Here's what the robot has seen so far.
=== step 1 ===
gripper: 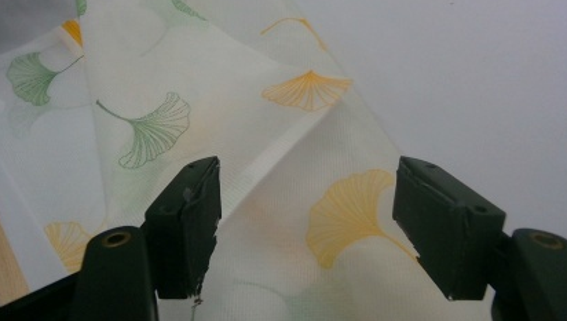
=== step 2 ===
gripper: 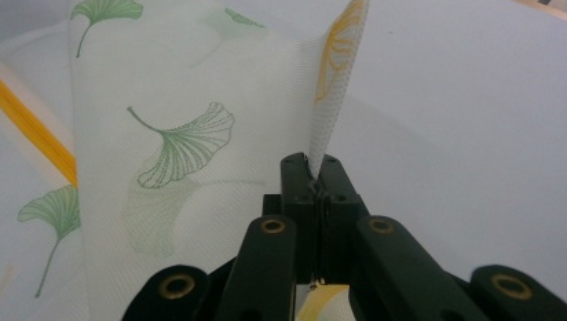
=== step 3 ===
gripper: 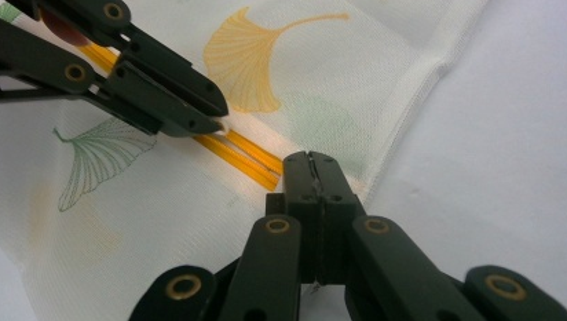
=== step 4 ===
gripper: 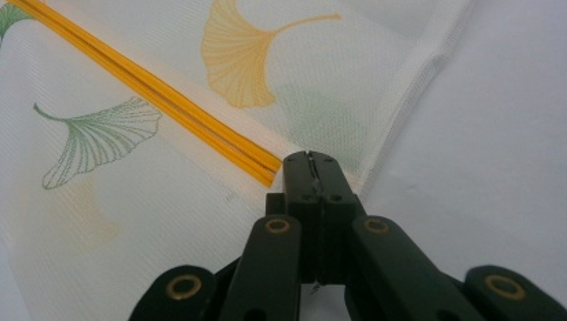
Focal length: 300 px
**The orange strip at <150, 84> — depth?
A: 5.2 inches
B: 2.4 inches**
A

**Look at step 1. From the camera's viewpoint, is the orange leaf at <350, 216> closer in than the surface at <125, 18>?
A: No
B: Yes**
B

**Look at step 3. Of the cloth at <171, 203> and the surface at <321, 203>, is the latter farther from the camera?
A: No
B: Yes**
A

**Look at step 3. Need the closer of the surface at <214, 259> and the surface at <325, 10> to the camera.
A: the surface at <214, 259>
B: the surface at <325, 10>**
A

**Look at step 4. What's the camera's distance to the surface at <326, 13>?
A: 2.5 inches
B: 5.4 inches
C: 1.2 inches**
B

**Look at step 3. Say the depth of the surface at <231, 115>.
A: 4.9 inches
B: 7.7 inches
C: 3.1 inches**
A

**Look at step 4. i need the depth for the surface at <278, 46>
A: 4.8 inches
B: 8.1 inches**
A

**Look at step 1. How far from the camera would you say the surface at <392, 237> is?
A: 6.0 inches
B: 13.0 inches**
A

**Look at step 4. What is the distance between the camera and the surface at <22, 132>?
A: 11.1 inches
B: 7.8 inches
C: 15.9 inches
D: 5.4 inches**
D

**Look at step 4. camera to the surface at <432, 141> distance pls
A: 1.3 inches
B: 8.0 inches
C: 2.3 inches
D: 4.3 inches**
D

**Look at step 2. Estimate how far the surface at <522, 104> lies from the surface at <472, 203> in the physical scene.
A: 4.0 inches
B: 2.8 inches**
A

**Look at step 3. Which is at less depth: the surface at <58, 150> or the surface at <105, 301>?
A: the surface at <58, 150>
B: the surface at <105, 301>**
B

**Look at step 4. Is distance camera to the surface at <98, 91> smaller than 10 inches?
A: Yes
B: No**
A

